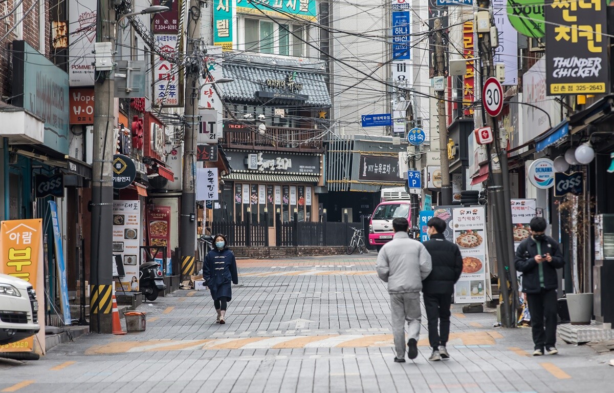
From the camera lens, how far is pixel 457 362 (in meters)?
11.4

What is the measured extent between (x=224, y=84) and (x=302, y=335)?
34.5 metres

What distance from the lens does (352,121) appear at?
5453cm

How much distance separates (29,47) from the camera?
52.5 ft

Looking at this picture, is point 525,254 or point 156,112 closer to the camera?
point 525,254

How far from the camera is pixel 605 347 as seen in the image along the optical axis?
11.9m

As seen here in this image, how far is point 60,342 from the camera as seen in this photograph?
15.0m

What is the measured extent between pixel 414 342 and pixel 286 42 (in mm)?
43254

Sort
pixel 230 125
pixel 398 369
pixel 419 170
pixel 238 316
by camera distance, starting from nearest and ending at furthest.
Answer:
pixel 398 369 < pixel 238 316 < pixel 419 170 < pixel 230 125

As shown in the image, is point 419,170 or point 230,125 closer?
point 419,170

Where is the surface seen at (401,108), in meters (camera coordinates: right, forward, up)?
(4.18, 39.44, 3.88)

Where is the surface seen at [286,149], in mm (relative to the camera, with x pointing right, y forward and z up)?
(-1179, 52250, 2746)

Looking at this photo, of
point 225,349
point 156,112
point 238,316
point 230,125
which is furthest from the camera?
point 230,125

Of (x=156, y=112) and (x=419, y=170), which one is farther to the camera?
(x=419, y=170)

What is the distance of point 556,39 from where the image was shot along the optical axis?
13750 millimetres

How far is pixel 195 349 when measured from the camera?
1398 centimetres

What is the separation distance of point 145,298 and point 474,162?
1218 centimetres

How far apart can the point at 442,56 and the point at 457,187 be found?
12639mm

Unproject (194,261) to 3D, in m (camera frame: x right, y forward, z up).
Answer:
(-3.60, 28.58, -2.06)

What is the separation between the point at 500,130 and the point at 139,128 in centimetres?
1295

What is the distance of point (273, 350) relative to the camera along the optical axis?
44.4 feet

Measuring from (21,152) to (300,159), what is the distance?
37711mm

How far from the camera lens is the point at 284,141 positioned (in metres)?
50.7
